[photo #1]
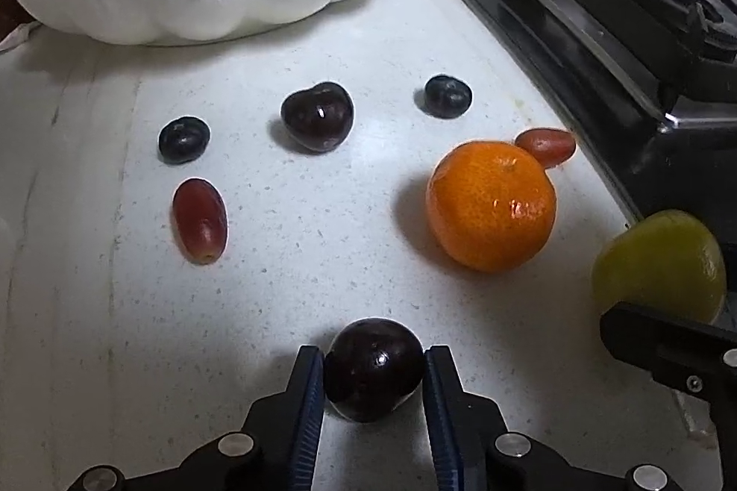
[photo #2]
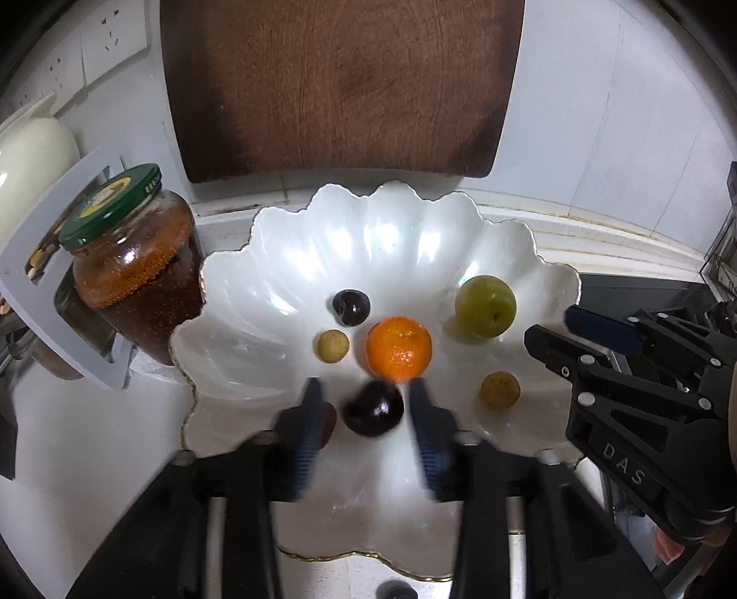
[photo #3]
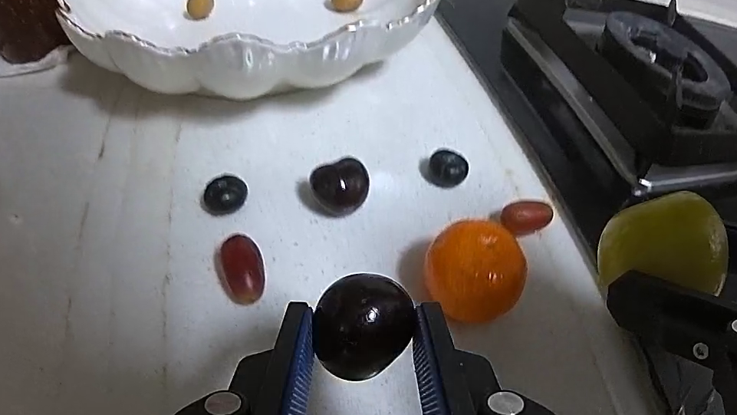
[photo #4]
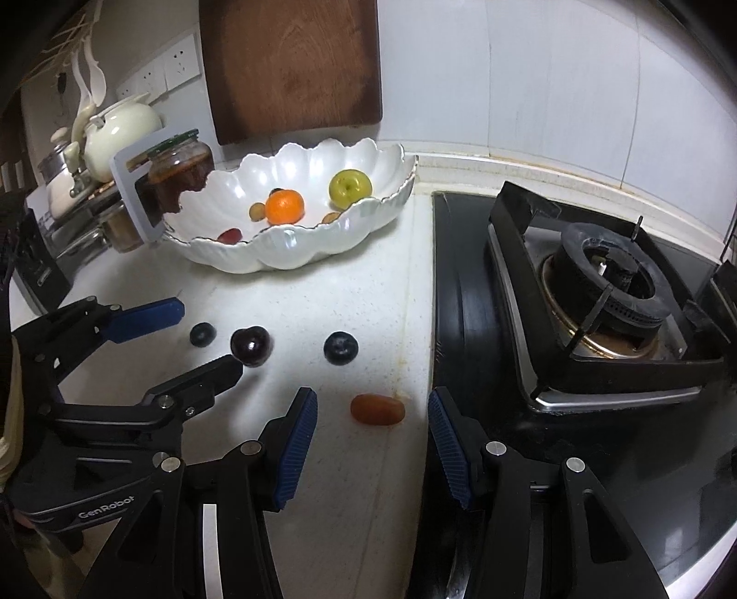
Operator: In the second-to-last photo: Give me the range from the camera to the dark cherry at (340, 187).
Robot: It's about 8.7 inches away.
